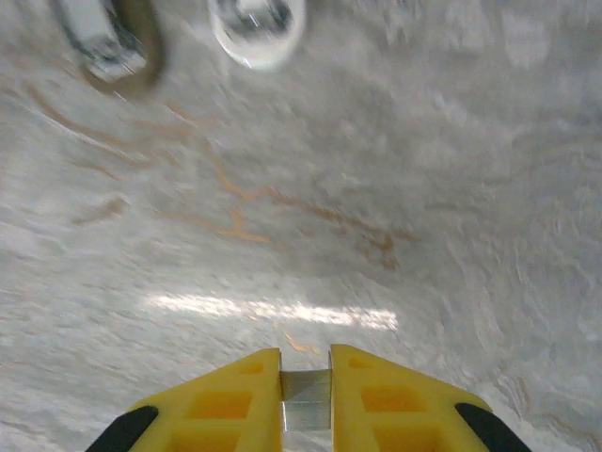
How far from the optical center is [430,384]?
0.071 meters

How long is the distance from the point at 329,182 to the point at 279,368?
0.201ft

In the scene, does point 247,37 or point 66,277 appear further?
point 66,277

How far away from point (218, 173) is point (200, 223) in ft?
0.063

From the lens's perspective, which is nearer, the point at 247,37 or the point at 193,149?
the point at 247,37

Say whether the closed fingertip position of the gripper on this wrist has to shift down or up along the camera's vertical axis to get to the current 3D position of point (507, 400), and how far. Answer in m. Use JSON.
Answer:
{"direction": "down", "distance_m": 0.026}

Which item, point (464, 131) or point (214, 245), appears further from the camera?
point (214, 245)

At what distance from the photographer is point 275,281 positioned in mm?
131

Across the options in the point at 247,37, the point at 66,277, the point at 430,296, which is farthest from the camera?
the point at 66,277

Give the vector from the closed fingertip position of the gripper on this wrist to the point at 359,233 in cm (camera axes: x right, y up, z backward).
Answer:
(1.8, 3.3, -2.9)

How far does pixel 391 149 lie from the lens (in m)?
0.114

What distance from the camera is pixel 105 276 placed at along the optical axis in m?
0.141

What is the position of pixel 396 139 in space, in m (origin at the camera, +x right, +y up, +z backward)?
(0.029, 0.027, -0.114)

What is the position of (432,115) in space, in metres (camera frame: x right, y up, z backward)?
(0.039, 0.033, -0.110)

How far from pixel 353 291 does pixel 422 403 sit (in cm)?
6.1

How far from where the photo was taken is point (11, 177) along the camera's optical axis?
13.7 centimetres

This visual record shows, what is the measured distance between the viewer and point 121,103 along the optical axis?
0.124m

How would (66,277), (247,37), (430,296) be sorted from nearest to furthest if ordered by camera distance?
1. (247,37)
2. (430,296)
3. (66,277)

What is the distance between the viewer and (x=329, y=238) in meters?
0.124

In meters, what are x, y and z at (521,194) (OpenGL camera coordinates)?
(0.067, 0.010, -0.112)

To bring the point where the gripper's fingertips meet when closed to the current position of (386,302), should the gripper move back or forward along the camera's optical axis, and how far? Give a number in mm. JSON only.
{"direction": "forward", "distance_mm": 33}

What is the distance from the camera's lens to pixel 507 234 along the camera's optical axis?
11.5 centimetres

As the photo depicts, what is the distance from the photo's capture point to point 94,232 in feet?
0.451

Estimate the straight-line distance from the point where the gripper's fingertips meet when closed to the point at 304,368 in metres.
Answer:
0.048

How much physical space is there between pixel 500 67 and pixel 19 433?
9.58 inches

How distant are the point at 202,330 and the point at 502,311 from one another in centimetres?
10.7
